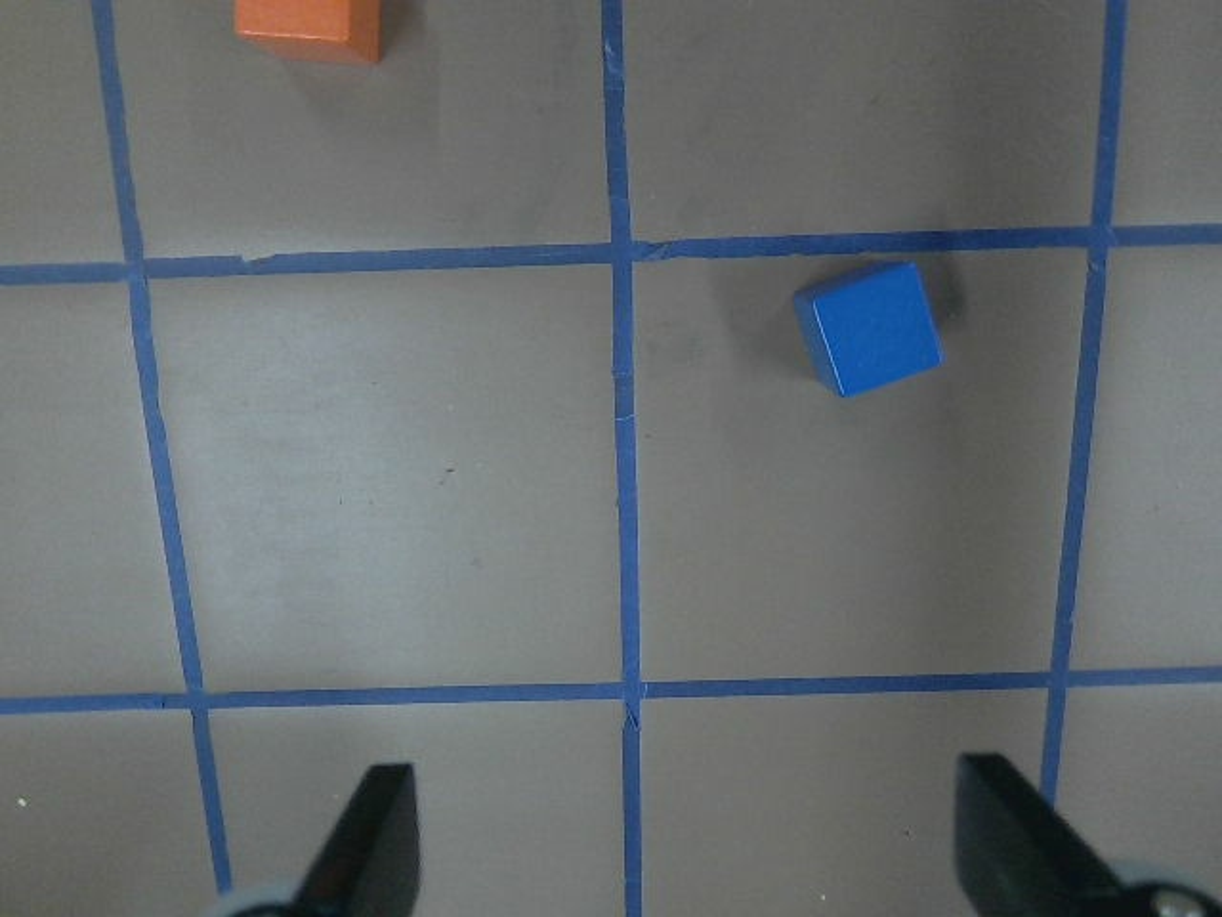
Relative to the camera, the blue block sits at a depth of 0.400 metres.
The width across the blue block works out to 0.056 metres.
